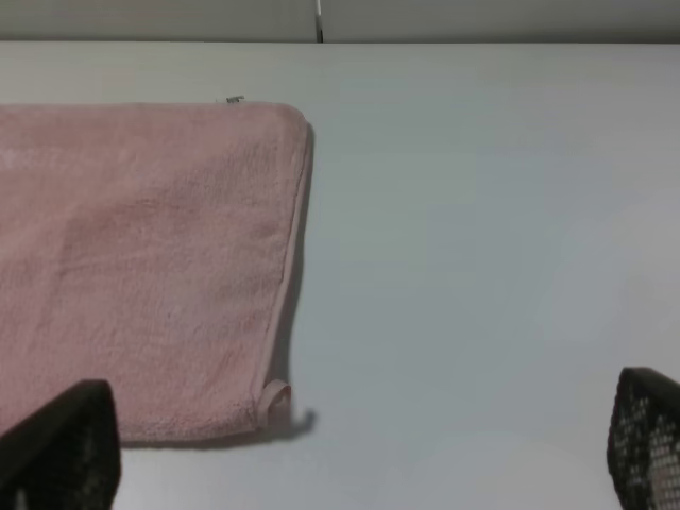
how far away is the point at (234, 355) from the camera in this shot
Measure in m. That's 0.414 meters.
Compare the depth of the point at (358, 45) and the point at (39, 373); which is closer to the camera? Closer: the point at (39, 373)
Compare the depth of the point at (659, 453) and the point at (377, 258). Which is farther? The point at (377, 258) is the more distant one.
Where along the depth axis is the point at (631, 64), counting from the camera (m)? Close to 0.625 meters.
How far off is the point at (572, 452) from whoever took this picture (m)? It's 0.376 meters away.
